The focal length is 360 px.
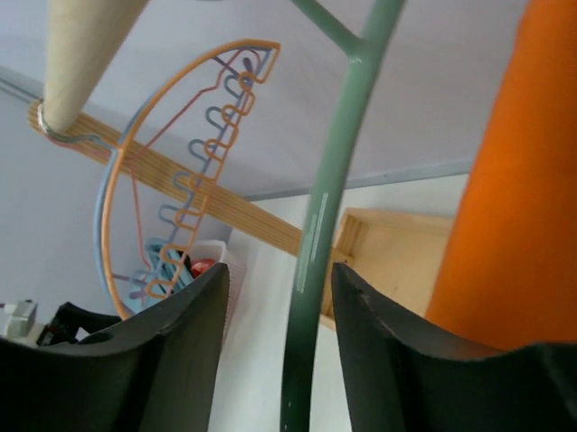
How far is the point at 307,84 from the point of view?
0.58m

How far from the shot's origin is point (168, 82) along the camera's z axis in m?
0.39

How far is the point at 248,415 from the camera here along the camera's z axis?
77.5 centimetres

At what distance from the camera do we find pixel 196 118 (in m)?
0.79

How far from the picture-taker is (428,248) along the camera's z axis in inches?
23.91

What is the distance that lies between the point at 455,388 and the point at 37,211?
43.13 inches

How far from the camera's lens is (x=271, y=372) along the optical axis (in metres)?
0.77

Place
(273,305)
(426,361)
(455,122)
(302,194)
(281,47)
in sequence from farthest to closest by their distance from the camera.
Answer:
(302,194) → (273,305) → (455,122) → (281,47) → (426,361)

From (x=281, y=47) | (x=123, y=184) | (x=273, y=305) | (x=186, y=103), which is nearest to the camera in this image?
(x=281, y=47)

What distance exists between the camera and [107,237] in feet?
1.30

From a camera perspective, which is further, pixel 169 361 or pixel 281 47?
pixel 281 47

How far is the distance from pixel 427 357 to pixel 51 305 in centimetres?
110.8

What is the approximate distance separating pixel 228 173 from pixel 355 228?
1.599 feet

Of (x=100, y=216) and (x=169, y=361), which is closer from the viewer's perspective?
(x=169, y=361)

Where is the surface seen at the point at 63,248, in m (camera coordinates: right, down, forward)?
(-0.605, 0.089, 0.944)

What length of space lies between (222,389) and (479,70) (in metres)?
0.86

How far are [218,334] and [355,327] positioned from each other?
0.159 feet

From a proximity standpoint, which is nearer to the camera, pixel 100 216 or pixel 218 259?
pixel 100 216

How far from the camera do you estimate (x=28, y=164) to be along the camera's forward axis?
90.0 centimetres

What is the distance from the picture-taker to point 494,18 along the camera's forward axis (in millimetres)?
380

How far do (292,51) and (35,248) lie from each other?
83.2cm

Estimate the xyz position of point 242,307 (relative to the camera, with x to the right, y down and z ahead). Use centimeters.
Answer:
(-12.4, 24.9, 95.8)

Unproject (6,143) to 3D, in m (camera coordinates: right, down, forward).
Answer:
(-0.702, -0.181, 0.873)
